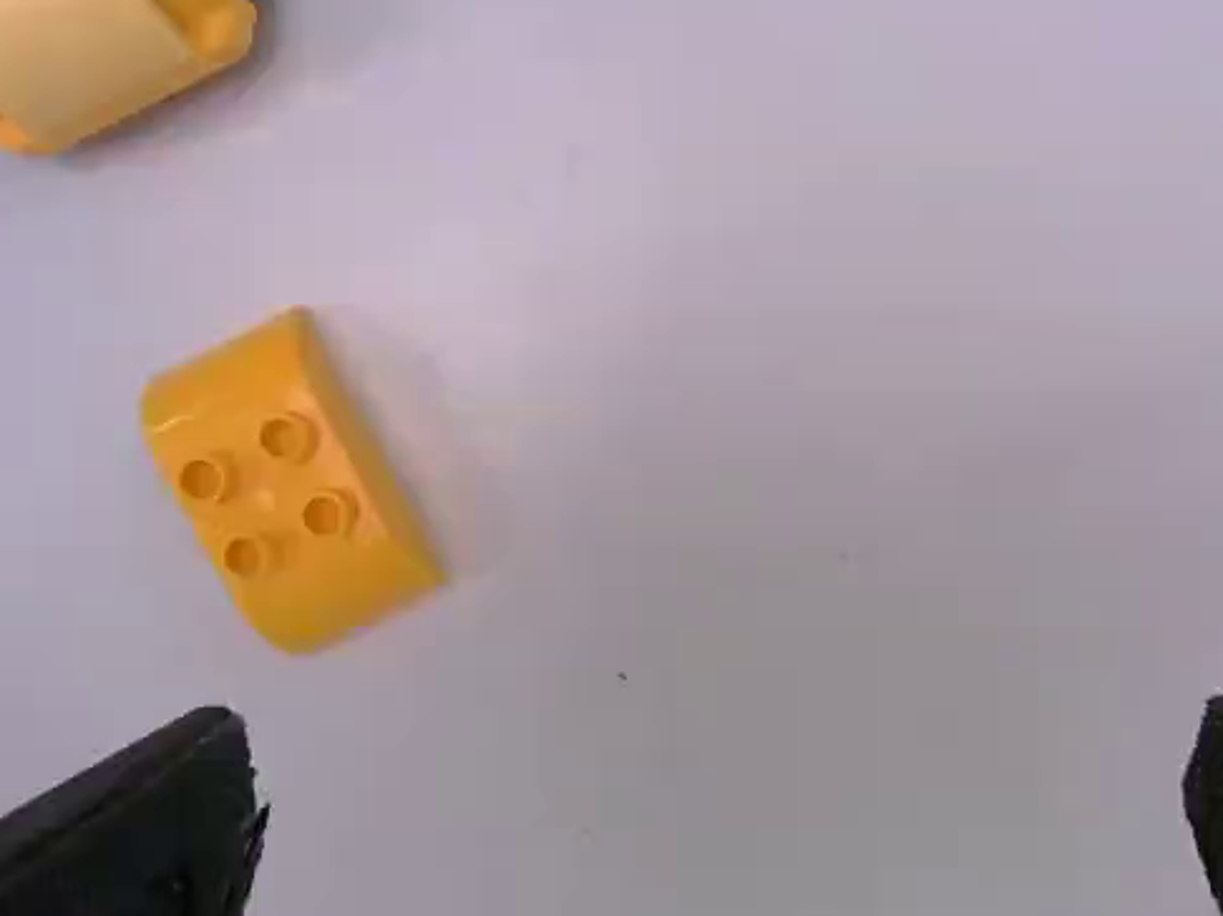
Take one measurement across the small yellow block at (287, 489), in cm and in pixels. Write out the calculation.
True size ≈ 5.9 cm
Edges: (213, 350), (360, 625)
Size in the image = √((360 − 213)² + (625 − 350)²) = 312 px
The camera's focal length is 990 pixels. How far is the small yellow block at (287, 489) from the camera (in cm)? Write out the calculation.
Depth = focal length × true size ÷ size in the image = 990 × 5.9 ÷ 312 = 18.7 cm
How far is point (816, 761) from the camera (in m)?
0.210
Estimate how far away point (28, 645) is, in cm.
19.7
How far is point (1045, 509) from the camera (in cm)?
21.1
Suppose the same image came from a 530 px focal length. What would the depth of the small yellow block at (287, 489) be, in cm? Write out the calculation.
Depth = focal length × true size ÷ size in the image = 530 × 5.9 ÷ 312 = 10.0 cm
